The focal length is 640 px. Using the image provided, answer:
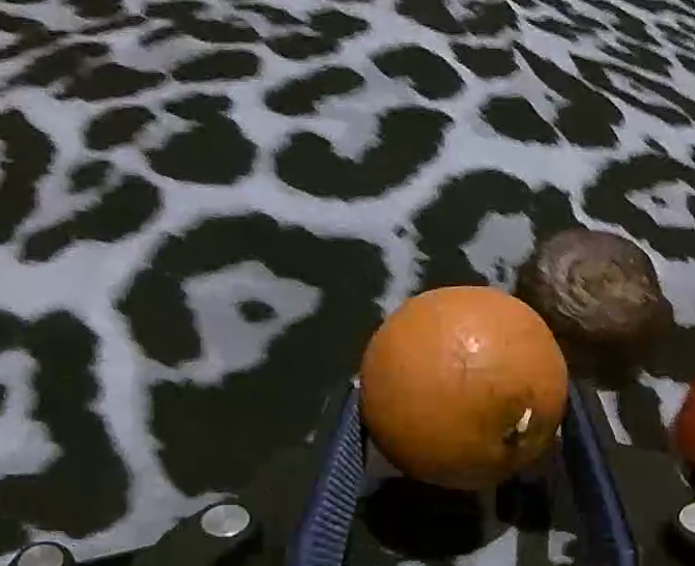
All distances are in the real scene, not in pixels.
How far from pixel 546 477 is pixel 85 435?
0.360 feet

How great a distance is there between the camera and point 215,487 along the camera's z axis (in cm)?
13.5

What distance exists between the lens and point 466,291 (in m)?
0.12

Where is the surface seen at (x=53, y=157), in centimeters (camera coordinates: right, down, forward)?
(-9.5, -3.8, 18.6)

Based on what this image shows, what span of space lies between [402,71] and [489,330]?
0.15m

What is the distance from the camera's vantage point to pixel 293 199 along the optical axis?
187 mm

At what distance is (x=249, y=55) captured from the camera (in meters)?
0.23

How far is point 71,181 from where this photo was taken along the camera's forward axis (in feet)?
0.59

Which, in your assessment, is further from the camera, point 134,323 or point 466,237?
point 466,237

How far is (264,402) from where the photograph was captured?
5.89 inches

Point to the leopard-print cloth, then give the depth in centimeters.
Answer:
(57, 174), 18.2 centimeters

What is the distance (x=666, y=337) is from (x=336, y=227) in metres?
0.10

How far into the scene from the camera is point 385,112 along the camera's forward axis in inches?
8.45

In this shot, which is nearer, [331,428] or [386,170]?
[331,428]

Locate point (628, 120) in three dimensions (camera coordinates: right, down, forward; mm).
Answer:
(114, -66, 237)

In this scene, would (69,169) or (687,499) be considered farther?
(69,169)

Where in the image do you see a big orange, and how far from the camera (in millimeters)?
(463, 387), 105 millimeters

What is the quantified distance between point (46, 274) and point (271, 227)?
66 millimetres

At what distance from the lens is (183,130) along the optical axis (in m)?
0.20
